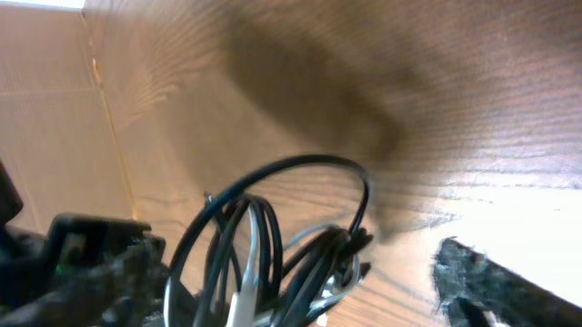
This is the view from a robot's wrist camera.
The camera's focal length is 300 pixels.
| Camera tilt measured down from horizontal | 40° |
